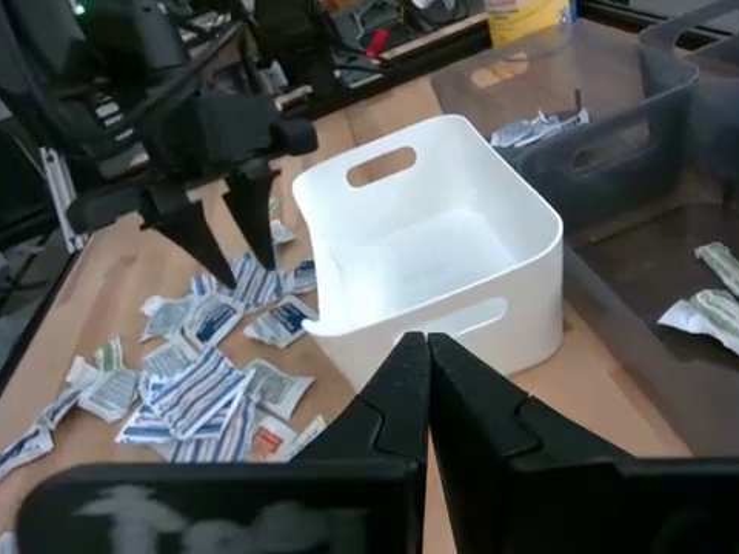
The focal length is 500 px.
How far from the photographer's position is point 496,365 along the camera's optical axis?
265 mm

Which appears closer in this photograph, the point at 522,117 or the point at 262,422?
the point at 262,422

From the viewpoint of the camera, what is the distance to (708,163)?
0.998 feet

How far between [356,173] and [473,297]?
22.2cm

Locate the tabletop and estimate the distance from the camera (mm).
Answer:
[576, 403], 250 mm

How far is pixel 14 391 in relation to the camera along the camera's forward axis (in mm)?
449

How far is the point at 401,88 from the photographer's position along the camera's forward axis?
70.4cm

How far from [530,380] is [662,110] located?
0.594ft

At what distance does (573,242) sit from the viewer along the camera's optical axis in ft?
1.085

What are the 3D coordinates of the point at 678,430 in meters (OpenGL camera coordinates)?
(0.137, -0.068, -0.215)

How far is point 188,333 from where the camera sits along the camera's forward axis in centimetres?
41.6

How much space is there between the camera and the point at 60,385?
1.408 feet

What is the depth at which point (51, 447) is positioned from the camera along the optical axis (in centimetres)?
36.6

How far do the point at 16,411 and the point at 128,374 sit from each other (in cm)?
11.6

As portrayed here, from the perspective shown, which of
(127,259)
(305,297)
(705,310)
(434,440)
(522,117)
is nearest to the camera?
(434,440)

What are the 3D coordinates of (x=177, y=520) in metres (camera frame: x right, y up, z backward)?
(-0.013, -0.016, -0.034)

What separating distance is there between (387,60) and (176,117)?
0.484 metres

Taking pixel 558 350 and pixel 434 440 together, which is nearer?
pixel 434 440
